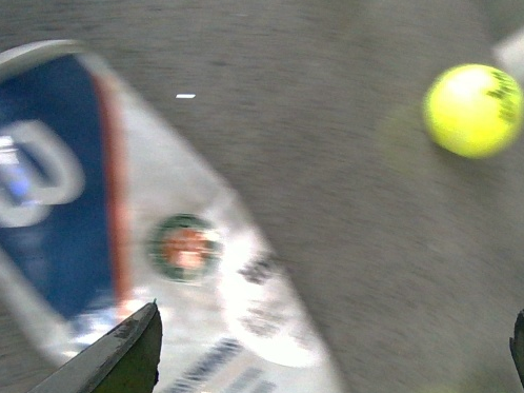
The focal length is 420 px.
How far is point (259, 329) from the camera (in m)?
0.19
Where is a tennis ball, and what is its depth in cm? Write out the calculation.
Pixel: (476, 103)
Endpoints: (474, 64), (474, 157)
Size in pixels = 157 − 64 = 93 px
Actual size ≈ 6.7 cm
Distance from the camera = focal length × actual size / size in pixels = 420 × 6.7 / 93 = 30.3 cm
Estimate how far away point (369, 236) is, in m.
0.30
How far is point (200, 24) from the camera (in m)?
0.27
